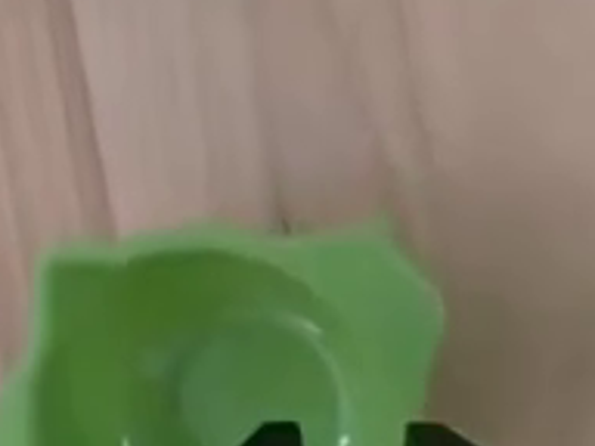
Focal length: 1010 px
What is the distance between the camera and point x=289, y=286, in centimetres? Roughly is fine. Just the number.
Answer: 13
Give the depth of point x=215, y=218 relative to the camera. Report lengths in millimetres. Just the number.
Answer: 143
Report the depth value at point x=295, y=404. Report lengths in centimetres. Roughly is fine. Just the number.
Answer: 14
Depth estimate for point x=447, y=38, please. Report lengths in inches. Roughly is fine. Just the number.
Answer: 5
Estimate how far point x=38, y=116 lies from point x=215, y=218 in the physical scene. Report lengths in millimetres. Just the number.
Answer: 31
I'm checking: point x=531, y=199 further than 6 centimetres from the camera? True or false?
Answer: True.
